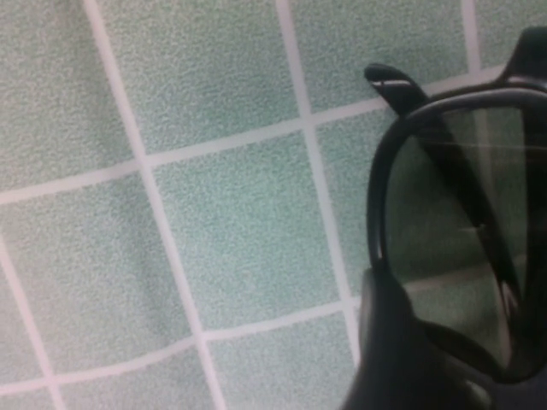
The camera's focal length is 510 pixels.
From the viewpoint of this shot, is the spot at pixel (399, 102) under 30 centimetres away? Return a boolean.
Answer: true
The spot at pixel (28, 299) — depth in centimetres? Round it. Don't use digits.
Answer: thirteen centimetres
Say whether the tinted lens seen at (445, 231) is located less than 6 centimetres from the camera that shot this. Return a boolean.
Answer: false
Is the spot at pixel (310, 181) at less than 20 centimetres from the camera? Return a boolean.
Answer: true
